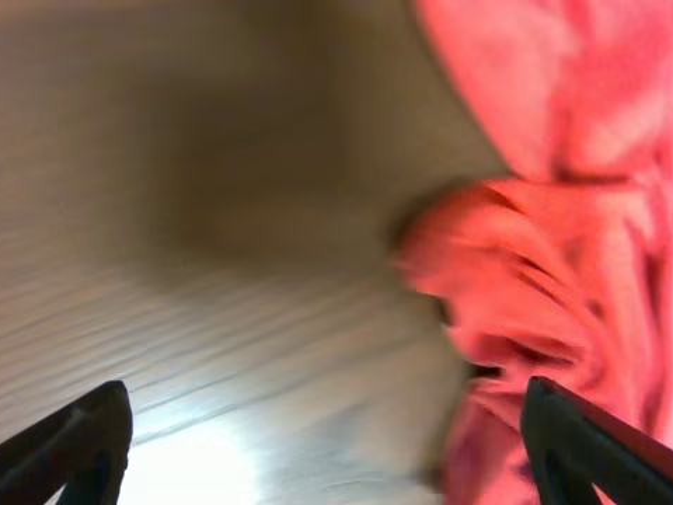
Which one is closer up, the surface at [39, 110] or the surface at [461, 72]?
Answer: surface at [39, 110]
Compare the depth of the surface at [443, 472] and the surface at [58, 326]. Which is farther?
Answer: surface at [443, 472]
Is the surface at [288, 227] at less than 4.7 in from the camera?
Answer: Nope
